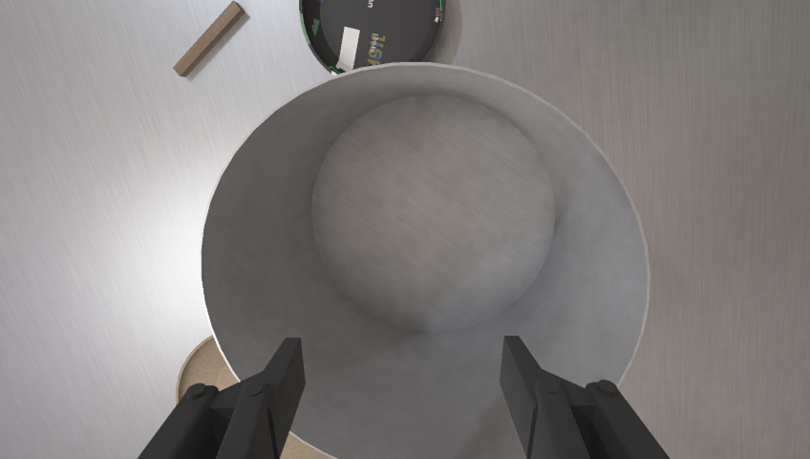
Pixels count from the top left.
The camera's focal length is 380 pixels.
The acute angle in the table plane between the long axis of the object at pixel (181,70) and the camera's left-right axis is 39 deg.
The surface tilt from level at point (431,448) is 90 deg.
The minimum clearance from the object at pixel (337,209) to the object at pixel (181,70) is 11.5 centimetres.
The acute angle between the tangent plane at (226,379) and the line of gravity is 90 deg.
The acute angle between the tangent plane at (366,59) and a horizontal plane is 0 deg.
